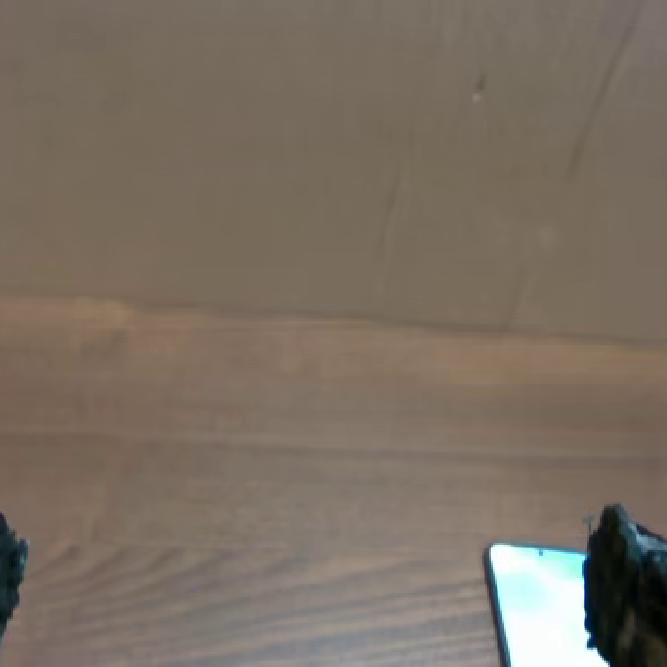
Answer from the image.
Query: How far must I push the gripper forward so the fingertips line up with the phone? Roughly is fine. Tell me briefly.
Result: 215mm more.
Query: left or right of the gripper, the phone? Tell me briefly.
Result: From what I can see, right.
Query: For the tool to point directly at the phone, does it move up or down in the camera picture? Tell me briefly.
Result: Down, in the camera frame.
